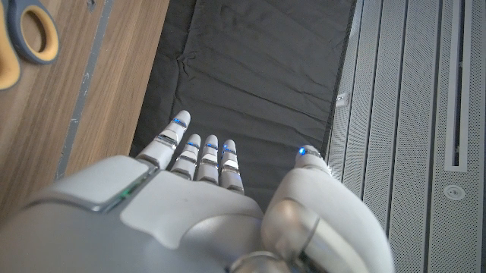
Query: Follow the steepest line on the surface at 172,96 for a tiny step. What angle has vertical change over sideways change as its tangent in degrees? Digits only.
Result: 74
